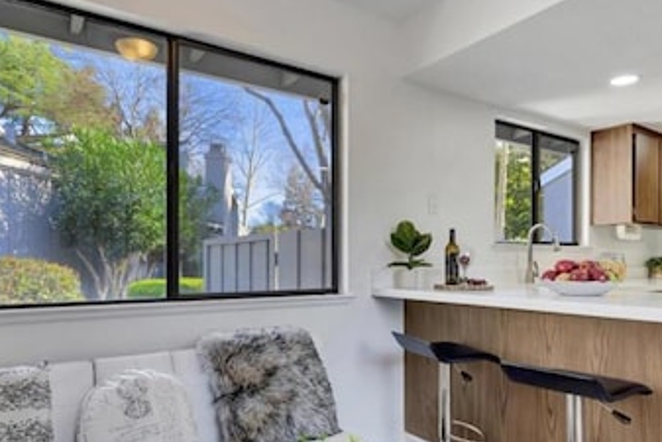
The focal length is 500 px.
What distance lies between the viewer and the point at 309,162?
2.90m

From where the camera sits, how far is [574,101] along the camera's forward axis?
11.4 feet

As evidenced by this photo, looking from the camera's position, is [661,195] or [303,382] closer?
[303,382]

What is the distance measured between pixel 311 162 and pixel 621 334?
175 cm

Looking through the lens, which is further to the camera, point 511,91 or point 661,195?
point 661,195

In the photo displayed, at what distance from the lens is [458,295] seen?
251 cm

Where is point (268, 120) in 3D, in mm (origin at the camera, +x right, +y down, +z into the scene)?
(-344, -530, 2771)

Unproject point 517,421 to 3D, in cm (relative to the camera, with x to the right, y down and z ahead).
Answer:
(92, 99, 242)

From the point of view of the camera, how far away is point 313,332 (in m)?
2.66

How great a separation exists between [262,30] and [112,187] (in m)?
1.09

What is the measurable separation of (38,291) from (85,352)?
31 cm

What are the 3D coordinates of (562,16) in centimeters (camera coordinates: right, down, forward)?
(101, -88, 229)

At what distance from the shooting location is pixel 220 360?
6.75 feet

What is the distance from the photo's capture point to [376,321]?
116 inches

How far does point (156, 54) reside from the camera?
239 cm

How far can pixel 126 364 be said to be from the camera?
190 cm

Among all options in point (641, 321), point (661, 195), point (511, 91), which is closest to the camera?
point (641, 321)

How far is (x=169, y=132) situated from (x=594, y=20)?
198 cm

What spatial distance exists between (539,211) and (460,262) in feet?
4.55

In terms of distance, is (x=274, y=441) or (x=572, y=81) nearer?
(x=274, y=441)

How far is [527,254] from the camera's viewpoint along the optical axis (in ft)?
12.3

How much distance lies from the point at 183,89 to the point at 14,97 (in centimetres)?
71

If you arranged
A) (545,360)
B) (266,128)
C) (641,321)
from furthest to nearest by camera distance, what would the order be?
(266,128)
(545,360)
(641,321)
